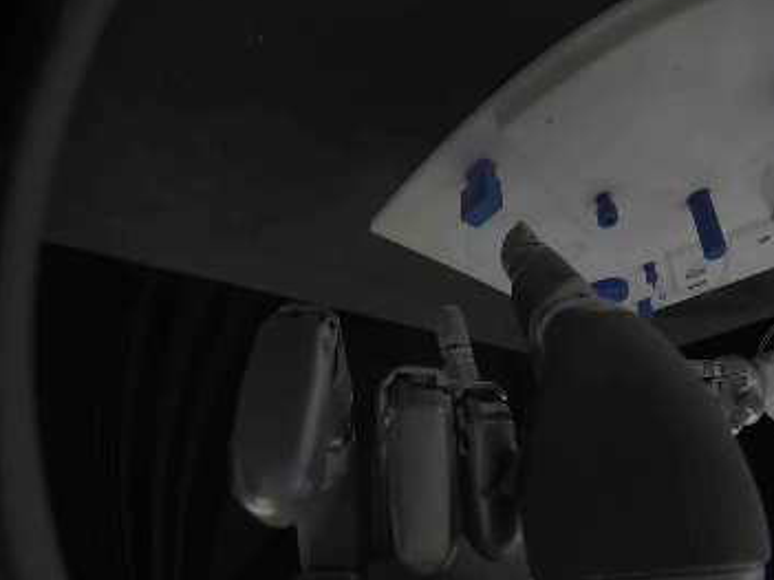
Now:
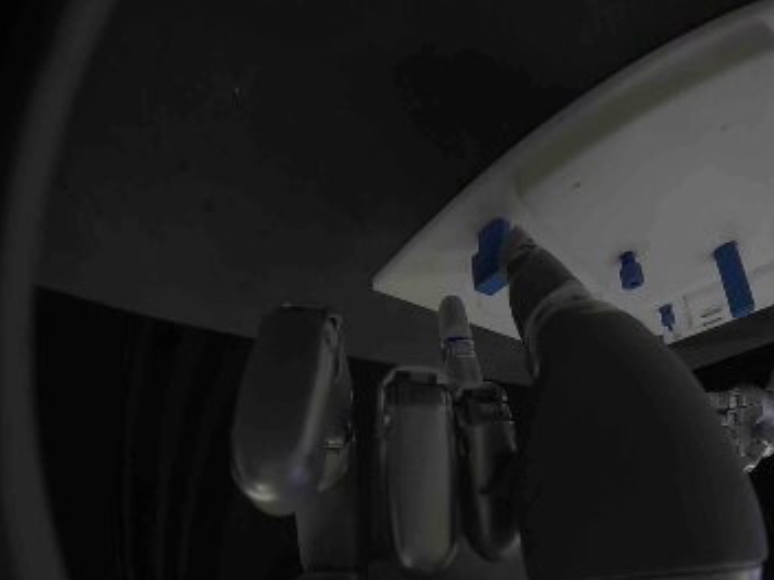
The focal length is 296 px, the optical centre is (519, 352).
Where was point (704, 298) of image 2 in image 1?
[686, 257]
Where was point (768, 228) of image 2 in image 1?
[744, 184]
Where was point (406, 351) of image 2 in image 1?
[403, 305]
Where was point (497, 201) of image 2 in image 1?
[482, 142]
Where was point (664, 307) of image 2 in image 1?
[648, 265]
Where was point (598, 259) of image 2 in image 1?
[576, 199]
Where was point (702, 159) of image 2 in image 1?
[664, 101]
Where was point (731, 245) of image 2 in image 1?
[704, 193]
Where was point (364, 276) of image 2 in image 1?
[363, 217]
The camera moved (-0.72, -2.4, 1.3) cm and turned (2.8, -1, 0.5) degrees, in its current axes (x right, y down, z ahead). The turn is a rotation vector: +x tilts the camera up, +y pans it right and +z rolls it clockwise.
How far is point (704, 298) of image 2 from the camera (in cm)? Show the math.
Same point in image 1: (686, 257)
Lens distortion: too large to triangulate
Depth: about 25.3 cm
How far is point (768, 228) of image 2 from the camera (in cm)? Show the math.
Same point in image 1: (744, 184)
Lens distortion: too large to triangulate
Depth: about 16.7 cm
